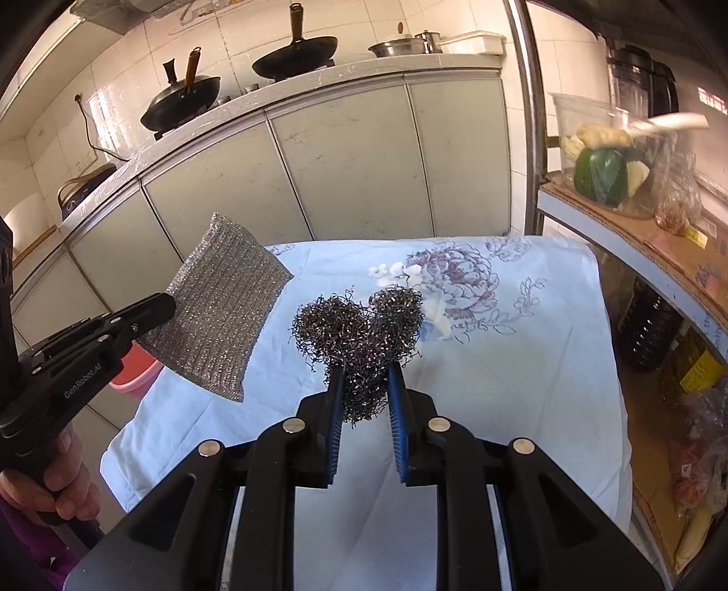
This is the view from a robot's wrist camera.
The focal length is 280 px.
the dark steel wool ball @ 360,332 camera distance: 0.124 metres
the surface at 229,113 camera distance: 0.519 metres
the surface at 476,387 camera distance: 0.208 metres
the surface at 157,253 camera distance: 0.662 metres
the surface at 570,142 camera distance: 0.311 metres
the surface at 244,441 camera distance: 0.215 metres
